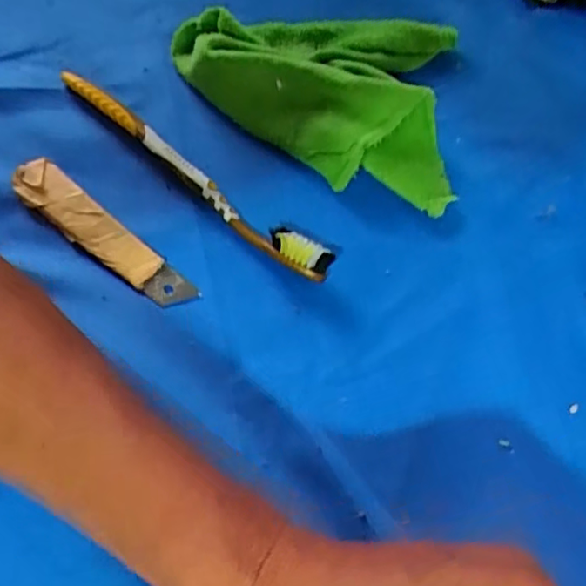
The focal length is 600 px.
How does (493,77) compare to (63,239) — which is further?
(493,77)

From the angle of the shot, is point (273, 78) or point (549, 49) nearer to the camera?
point (273, 78)

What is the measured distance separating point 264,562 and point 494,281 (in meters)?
0.176

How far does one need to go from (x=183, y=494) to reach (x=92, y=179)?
183 mm

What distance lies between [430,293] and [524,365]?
5.4 cm

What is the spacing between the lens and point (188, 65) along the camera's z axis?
33.2cm

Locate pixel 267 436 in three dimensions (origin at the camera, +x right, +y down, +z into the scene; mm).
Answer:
(-11, 64, 267)

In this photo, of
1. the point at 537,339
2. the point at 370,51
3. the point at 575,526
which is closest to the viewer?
the point at 575,526

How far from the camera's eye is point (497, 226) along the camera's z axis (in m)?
0.307

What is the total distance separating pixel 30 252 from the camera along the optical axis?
298 mm

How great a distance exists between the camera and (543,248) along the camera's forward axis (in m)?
0.305

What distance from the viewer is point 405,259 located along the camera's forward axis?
0.972 feet

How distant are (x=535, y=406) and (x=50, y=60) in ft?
1.044

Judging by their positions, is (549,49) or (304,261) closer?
(304,261)

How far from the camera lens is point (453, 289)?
0.290m

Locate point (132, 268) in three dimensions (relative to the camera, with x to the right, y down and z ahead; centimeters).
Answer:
(-7.8, -1.2, 29.4)

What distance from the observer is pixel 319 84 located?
310mm

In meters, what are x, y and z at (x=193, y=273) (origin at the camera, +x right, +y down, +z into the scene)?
(-0.049, -0.009, 0.297)

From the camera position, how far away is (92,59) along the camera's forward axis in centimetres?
35.1

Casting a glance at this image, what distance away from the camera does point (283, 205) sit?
0.310 meters

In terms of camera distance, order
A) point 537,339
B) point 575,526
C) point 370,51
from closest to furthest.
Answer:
point 575,526 → point 537,339 → point 370,51

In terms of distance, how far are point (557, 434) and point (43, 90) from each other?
31.8 centimetres

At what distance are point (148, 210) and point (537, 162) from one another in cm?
20.8
